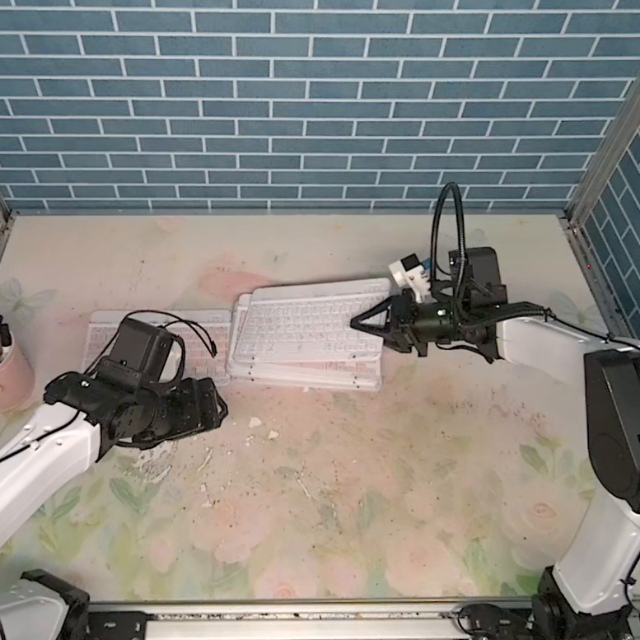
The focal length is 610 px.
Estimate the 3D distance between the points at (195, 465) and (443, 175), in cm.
73.0
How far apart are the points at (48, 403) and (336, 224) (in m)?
0.758
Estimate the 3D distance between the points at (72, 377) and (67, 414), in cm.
5.9
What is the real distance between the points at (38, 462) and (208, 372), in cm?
49.0
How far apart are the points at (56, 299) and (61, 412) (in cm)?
56.8
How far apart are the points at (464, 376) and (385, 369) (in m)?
0.131
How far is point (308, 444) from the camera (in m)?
0.925
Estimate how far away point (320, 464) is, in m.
0.909
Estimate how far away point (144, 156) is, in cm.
117.2
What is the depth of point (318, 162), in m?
1.176
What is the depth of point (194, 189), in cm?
122.8
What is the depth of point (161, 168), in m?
1.187
